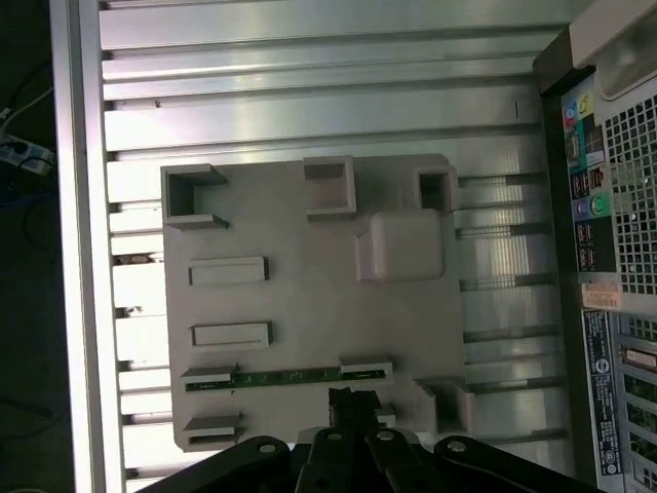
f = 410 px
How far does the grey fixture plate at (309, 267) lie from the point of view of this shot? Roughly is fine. about 12 in
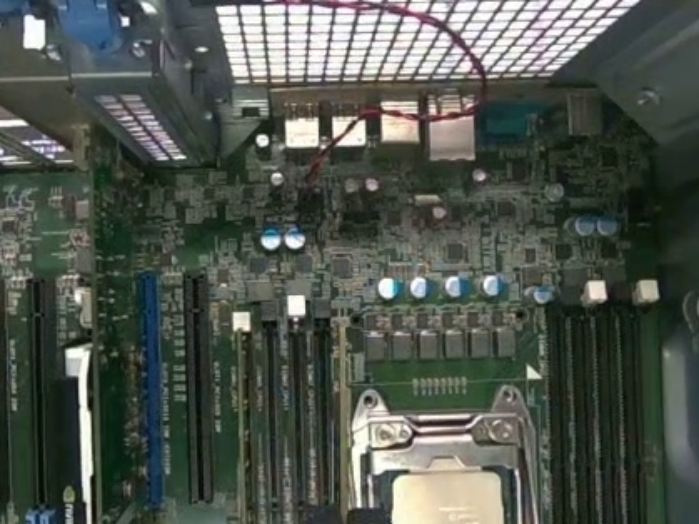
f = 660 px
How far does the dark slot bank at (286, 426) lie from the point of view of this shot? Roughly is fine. about 10 in
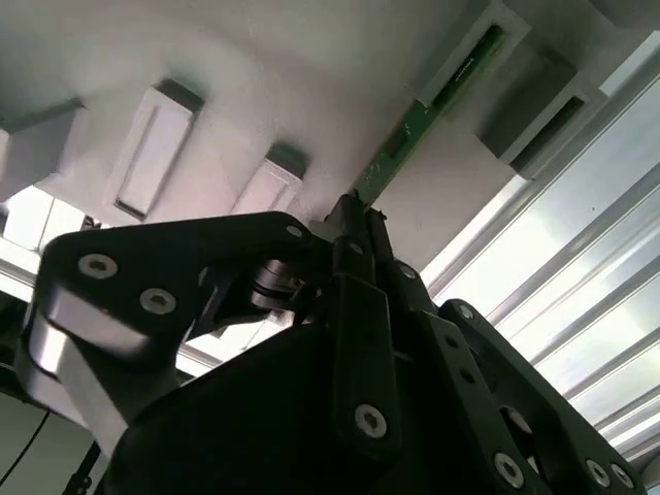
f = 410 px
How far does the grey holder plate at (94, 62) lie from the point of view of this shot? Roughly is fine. about 6 in
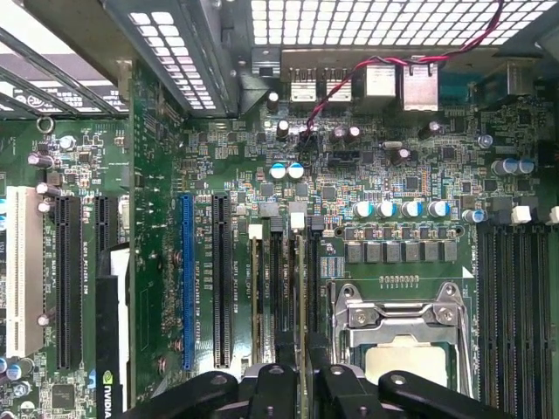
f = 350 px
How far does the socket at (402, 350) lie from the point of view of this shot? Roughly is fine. about 7 in
